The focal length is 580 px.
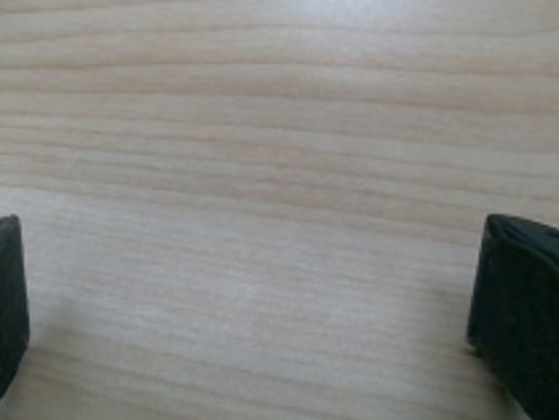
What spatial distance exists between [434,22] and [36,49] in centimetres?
9.4

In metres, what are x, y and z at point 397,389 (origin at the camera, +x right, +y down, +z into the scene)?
(0.019, 0.030, 0.101)

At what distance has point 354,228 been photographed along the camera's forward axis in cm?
11.5

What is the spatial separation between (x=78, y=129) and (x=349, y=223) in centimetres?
6.0

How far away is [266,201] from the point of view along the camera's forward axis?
11.6 centimetres

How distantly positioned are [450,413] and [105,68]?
0.325 ft

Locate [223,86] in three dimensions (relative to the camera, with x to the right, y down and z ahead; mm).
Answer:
(-13, -27, 129)

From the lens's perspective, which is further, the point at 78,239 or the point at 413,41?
the point at 413,41

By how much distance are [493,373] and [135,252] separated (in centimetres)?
6.7

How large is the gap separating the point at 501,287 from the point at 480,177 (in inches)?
1.61

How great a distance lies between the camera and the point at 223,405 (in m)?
0.097

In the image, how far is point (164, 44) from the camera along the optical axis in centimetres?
13.4

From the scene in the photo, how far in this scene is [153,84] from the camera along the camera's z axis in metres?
0.128

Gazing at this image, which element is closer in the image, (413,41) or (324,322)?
(324,322)

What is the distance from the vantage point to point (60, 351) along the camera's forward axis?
99 mm

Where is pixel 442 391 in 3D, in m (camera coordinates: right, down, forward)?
(0.027, 0.030, 0.101)

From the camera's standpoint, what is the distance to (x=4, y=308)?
7.7cm

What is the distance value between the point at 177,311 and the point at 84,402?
0.073 feet

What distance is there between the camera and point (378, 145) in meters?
0.124

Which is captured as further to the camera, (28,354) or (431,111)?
(431,111)

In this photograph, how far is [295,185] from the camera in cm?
11.8
